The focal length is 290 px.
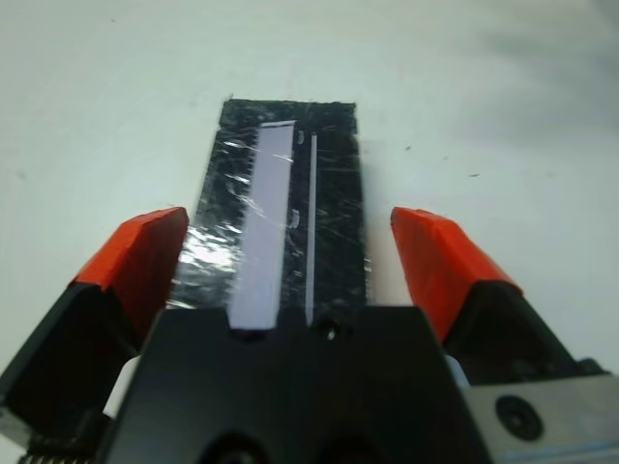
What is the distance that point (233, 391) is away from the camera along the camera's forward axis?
47 mm

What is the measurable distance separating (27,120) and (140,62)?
9.7cm

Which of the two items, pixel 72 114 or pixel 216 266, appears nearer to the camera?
pixel 216 266

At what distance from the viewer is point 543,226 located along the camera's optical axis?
148 mm

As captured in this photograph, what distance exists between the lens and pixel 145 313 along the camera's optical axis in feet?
0.30

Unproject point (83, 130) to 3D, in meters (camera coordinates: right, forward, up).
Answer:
(-0.143, 0.199, 0.077)

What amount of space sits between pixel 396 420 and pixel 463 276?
50 millimetres

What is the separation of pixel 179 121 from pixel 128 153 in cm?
4.0

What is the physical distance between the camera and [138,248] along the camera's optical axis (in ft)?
0.29

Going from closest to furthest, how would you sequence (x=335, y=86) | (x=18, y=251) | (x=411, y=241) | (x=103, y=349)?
(x=103, y=349) < (x=411, y=241) < (x=18, y=251) < (x=335, y=86)

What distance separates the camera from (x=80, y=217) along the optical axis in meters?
0.16

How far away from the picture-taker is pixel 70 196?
169 millimetres

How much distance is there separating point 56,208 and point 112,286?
0.13 metres

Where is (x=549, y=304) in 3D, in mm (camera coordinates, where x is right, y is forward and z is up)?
(116, 129, -28)

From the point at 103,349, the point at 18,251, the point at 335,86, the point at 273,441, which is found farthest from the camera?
the point at 335,86

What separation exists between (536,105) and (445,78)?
2.43 inches

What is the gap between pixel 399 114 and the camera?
0.19 meters

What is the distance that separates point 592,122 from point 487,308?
20.4 cm

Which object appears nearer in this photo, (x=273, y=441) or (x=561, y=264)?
(x=273, y=441)

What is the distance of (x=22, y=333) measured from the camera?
0.428ft

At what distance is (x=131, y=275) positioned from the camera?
0.08 metres

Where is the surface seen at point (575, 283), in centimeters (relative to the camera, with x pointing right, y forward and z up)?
(13.2, 13.2, -1.9)
